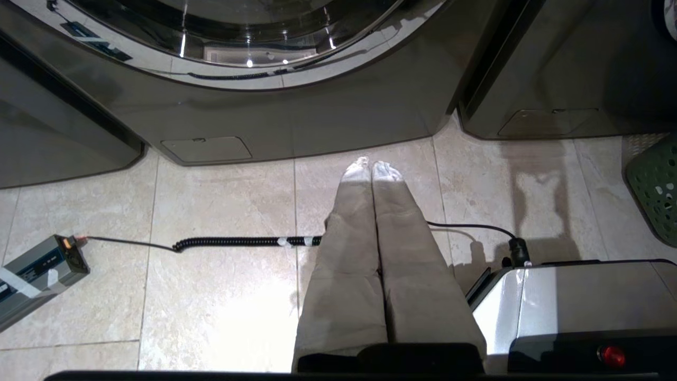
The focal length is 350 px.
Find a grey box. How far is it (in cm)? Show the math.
Location: (37, 270)
Opposite edges: (22, 253), (51, 298)
Span in the image = √((51 − 22)² + (298 − 253)²) = 54 px
Real span ≈ 11.4 cm
Distance from the camera = focal length × real span ÷ span in the image = 350 × 11.4 ÷ 54 = 73.9 cm
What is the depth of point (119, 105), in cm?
56.8
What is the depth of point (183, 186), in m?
0.823
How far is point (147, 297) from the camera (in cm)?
74.9
